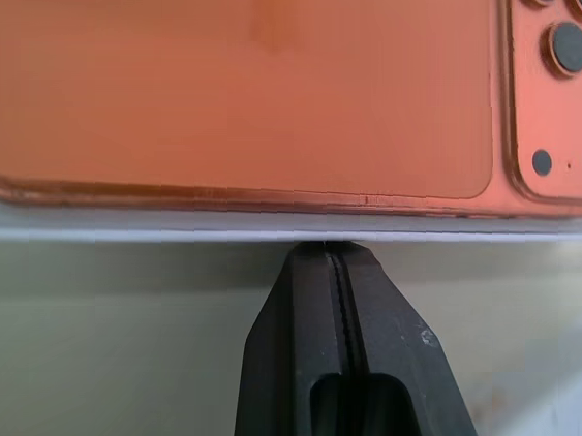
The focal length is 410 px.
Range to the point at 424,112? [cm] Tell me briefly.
About 9.5 cm from the camera.

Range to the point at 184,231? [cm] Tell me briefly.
About 7.5 cm from the camera.

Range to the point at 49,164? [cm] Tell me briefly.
About 6.5 cm from the camera.

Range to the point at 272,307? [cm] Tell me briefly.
About 6.9 cm from the camera.

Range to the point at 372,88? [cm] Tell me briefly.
About 8.9 cm from the camera.

